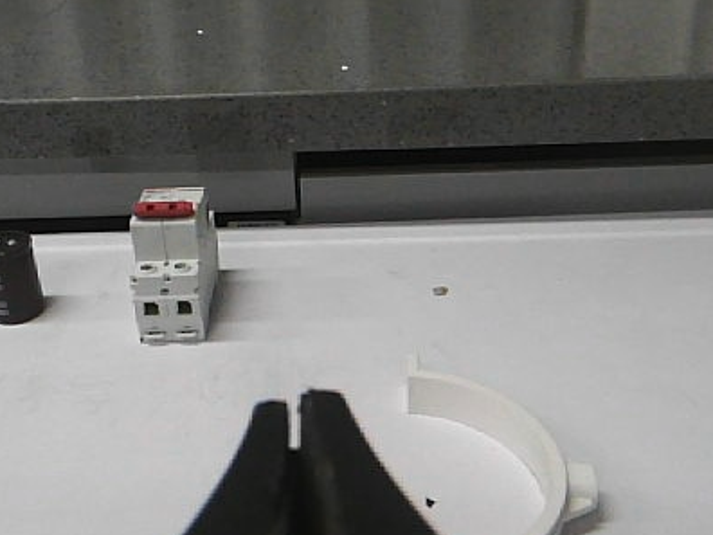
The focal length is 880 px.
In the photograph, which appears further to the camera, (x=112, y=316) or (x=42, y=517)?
(x=112, y=316)

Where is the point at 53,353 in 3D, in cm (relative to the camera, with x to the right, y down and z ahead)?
(-16.2, 4.6, 46.7)

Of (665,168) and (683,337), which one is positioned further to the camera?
(665,168)

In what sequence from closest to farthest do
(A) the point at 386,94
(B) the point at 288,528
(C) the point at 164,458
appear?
(B) the point at 288,528 → (C) the point at 164,458 → (A) the point at 386,94

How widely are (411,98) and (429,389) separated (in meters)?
0.199

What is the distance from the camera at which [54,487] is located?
0.379 meters

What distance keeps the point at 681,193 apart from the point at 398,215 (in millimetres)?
182

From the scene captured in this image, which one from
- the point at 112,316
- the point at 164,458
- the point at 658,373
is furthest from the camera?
the point at 112,316

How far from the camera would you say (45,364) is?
0.457 meters

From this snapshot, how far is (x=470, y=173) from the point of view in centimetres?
58.2

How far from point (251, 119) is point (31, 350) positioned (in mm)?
188

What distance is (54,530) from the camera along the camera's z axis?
35.8 cm

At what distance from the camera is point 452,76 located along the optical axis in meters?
0.550

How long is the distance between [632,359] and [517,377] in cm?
6.0

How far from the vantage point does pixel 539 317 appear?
1.605 ft

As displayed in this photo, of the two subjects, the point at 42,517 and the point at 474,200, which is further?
the point at 474,200

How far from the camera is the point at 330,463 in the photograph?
0.095 m

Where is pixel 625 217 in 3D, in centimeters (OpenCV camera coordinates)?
(17.3, -3.3, 59.0)

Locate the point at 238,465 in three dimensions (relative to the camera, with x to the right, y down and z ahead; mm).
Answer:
(-13, 21, 95)

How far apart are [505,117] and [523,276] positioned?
0.317 feet

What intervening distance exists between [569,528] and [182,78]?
14.18 inches

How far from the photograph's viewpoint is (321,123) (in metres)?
0.540

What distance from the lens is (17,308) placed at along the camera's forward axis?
487 mm
